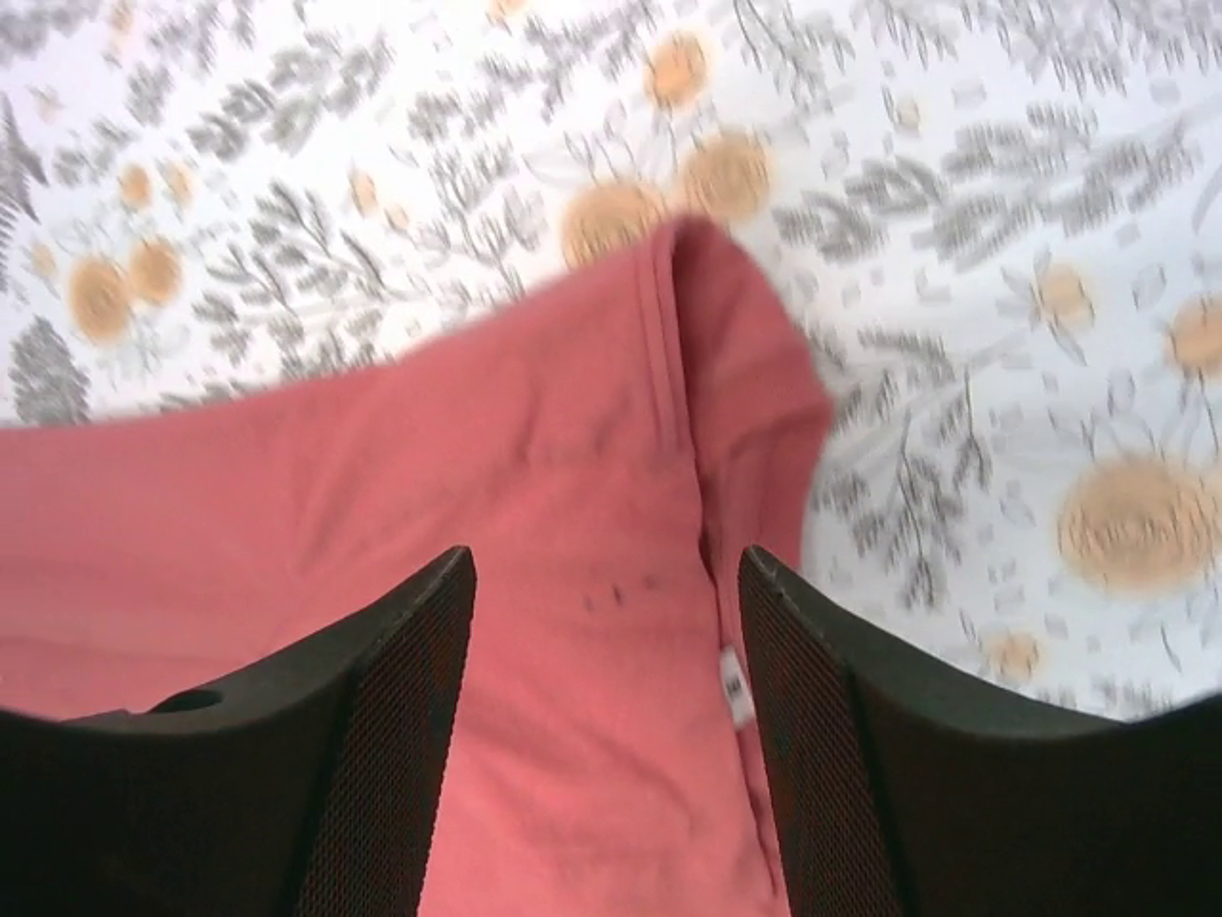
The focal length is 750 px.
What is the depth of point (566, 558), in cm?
28.0
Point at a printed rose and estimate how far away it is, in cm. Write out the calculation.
Location: (1138, 516)
Opposite edges: (1139, 459), (1139, 593)
Span in the image = 593 - 459 = 134 px
Physical span ≈ 3.9 cm
Distance from the camera = focal length * physical span / span in the image = 750 * 3.9 / 134 = 21.8 cm
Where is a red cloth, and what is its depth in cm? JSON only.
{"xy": [621, 430], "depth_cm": 25.5}
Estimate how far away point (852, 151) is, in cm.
22.6
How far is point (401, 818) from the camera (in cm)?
9.9
